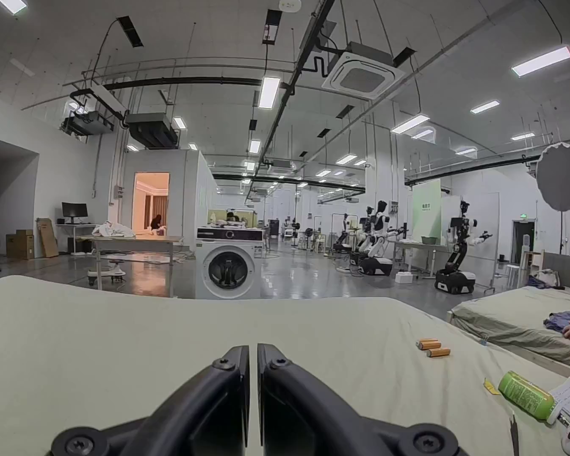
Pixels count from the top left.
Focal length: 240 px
Q: I want to know how far the spot at pixel [69, 180] is from the camera.
A: 4.38 m
Q: Estimate the real-world distance between the spot at pixel [378, 171] and the spot at pixel [441, 99].
A: 3.32 m
Q: Say the depth of the spot at pixel [441, 99].
A: 5.95 m
Q: I want to know how far the spot at pixel [119, 150] is from the camera.
A: 5.64 m
Q: Has the spot at pixel [356, 214] got more than 5.4 m of space between it and the camera?
A: yes
